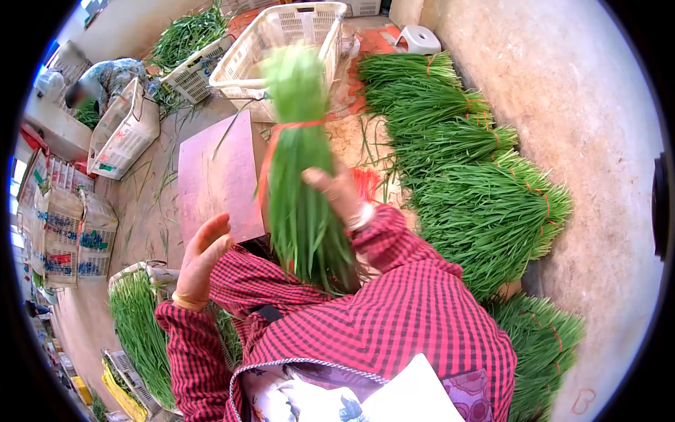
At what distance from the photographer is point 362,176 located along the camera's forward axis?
87.8 cm

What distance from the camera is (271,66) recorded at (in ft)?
0.950

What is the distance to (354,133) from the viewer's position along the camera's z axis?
0.939 meters

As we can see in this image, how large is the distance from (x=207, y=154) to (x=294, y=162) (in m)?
0.512

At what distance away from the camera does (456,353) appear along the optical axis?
131 millimetres

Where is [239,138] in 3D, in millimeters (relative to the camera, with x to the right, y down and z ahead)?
(-329, -222, 633)

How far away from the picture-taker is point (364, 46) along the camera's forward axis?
1.027 meters

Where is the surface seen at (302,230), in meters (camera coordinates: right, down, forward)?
(-0.062, 0.041, 0.354)

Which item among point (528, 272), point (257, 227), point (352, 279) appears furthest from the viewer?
point (528, 272)

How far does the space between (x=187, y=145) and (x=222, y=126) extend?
172mm

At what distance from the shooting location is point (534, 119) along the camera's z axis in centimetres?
54.1

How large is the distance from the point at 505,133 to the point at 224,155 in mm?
1082

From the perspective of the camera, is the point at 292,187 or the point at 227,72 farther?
the point at 227,72

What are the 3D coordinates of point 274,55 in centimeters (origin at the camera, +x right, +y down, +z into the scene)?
(-10.9, -25.1, 28.3)

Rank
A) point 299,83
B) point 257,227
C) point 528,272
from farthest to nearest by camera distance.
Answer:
point 528,272, point 257,227, point 299,83

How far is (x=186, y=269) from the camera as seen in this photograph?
24.3cm

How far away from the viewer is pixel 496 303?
714 millimetres

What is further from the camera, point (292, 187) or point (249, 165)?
point (249, 165)

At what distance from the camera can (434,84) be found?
2.526 feet

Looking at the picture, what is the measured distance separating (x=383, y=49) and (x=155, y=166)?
158.3cm

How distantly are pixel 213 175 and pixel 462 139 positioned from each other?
88.6cm

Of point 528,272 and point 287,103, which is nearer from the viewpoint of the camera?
point 287,103

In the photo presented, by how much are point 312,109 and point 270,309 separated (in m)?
0.383
